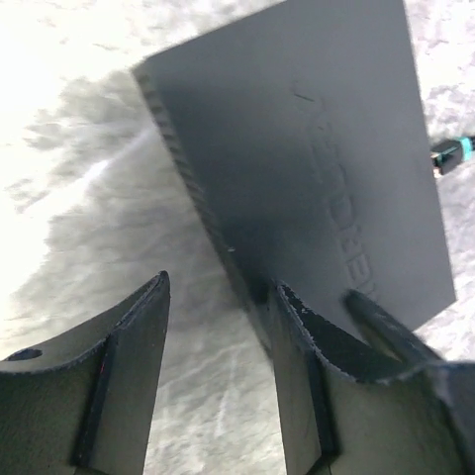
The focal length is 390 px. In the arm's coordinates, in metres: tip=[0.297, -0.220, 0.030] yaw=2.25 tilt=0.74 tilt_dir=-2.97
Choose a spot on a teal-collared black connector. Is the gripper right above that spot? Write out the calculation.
Teal-collared black connector: at (451, 152)
Spot straight below the gripper: (201, 270)
Offset right in the image: about 0.119 m
Offset up in the image: about 0.050 m
Image right, in the arm's axes = (cos(yaw), sin(yaw)) = (cos(2.25), sin(2.25)) = (-0.628, 0.778)
Image up, in the arm's axes = (-sin(yaw), cos(yaw)) = (-0.778, -0.628)
Move = offset right * image right + offset up * image up = 0.119 * (-0.628, 0.778) + 0.050 * (-0.778, -0.628) = (-0.114, 0.061) m
Target = tip + move = (0.297, -0.220) + (-0.114, 0.061) = (0.183, -0.159) m
Distance to move = sqrt((-0.114)^2 + 0.061^2) = 0.129 m
Lined up (within 0.02 m)? 0.129 >= 0.02, so no
